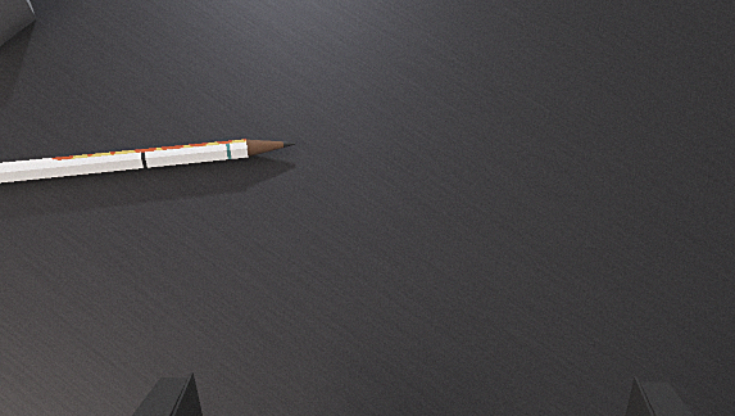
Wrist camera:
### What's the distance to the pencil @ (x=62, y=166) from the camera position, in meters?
around 0.213 metres

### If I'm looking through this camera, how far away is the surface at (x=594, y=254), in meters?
around 0.227 metres

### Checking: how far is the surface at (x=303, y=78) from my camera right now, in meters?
around 0.247 metres

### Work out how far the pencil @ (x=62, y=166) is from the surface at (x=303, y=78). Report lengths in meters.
around 0.093 metres

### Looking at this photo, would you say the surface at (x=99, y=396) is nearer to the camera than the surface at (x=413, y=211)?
yep

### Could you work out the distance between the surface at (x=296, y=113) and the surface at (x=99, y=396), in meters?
around 0.118 metres

